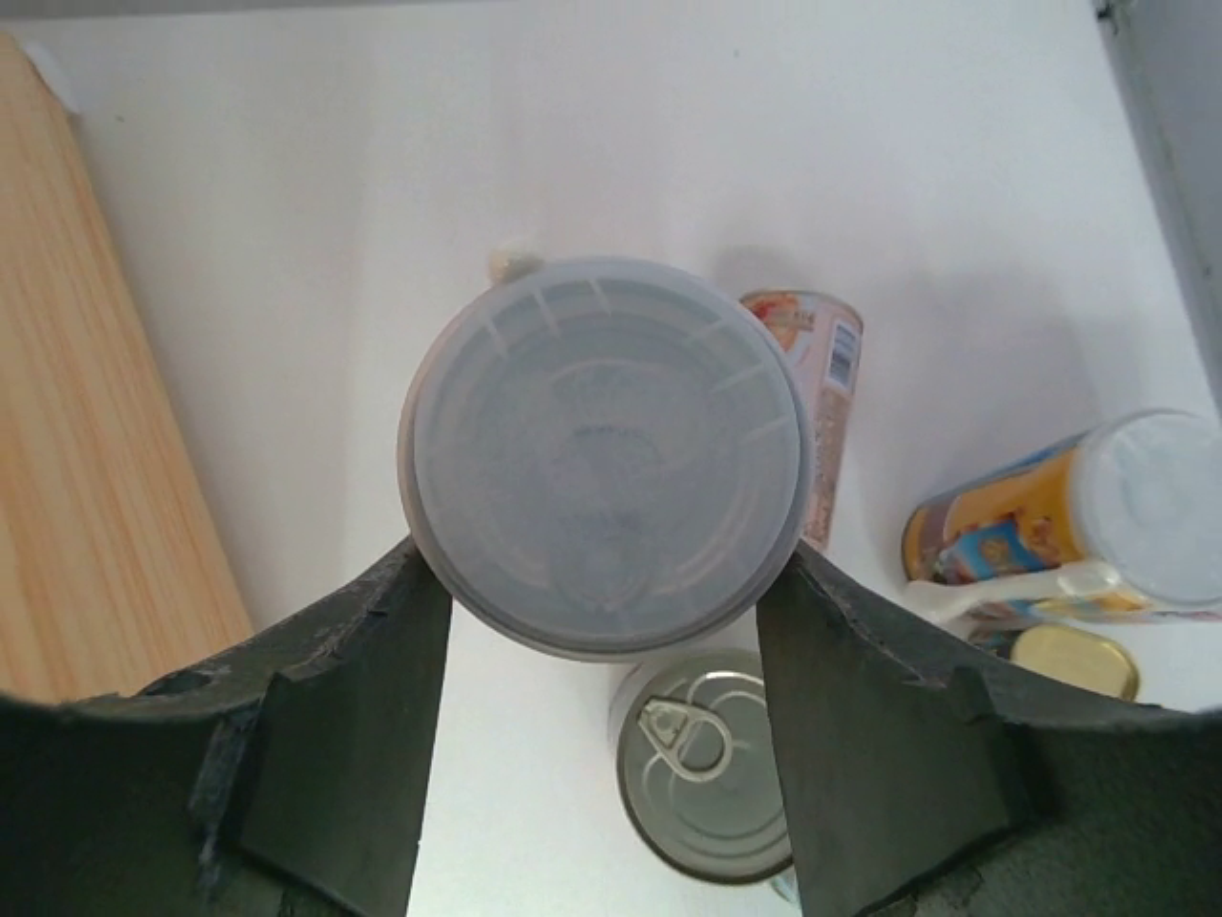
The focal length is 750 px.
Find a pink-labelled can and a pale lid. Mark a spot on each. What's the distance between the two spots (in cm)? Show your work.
Pink-labelled can: at (823, 383), depth ≈ 32.8 cm
Pale lid: at (604, 449), depth ≈ 11.8 cm
Offset in the image plane ≈ 9.8 cm
Depth offset = 32.8 − 11.8 = 21.0 cm
Straight-line distance = √(offset in the image plane² + depth offset²) = √(9.8² + 21.0²) = 23.2 cm
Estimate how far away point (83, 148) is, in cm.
40.2
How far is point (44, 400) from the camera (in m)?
0.245
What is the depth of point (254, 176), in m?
0.406
